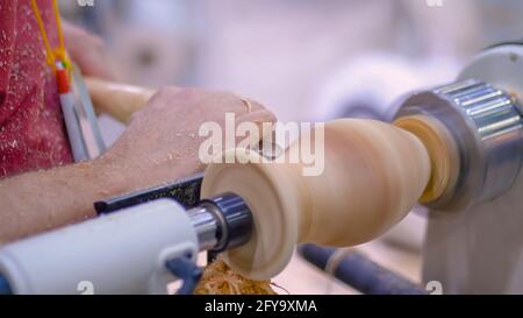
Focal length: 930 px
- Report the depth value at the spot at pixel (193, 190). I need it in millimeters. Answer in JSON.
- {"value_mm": 639}
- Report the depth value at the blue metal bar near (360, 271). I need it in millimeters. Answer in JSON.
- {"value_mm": 841}
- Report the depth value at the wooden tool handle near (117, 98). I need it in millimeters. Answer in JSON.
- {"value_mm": 880}
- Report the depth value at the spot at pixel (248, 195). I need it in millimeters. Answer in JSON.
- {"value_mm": 591}
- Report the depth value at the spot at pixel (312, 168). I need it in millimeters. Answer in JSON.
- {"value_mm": 611}
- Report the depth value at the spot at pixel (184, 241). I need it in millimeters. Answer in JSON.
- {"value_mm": 551}
